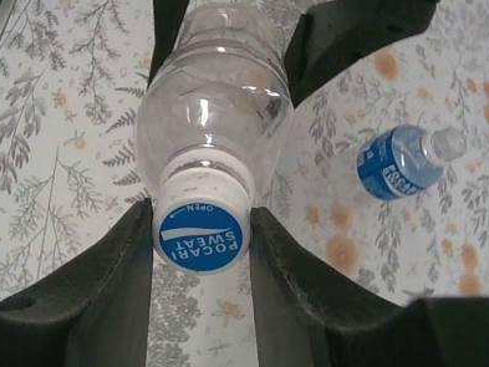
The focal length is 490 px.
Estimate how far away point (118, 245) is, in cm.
10.8
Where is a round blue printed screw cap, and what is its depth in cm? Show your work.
Location: (199, 232)
Opposite edges: (159, 237), (243, 237)
Apparent span = 243 - 159 = 84 px
Actual span ~ 2.4 cm
Distance = focal length * actual span / apparent span = 490 * 2.4 / 84 = 14.0 cm
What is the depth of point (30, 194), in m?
0.40
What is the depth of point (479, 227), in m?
0.62
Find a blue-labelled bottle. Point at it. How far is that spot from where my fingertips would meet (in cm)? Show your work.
Where the fingertips would meet: at (203, 217), depth ~ 14.9 cm
Blue-labelled bottle: at (403, 159), depth ~ 41.9 cm
Ahead = object depth - fingertip depth = 41.9 - 14.9 = 27.0 cm
Right of the fingertips ~ 16.9 cm
Down from the fingertips ~ -1.5 cm
Distance = sqrt(ahead**2 + right**2 + down**2) = sqrt(27.0**2 + 16.9**2 + (-1.5)**2) = 31.9 cm
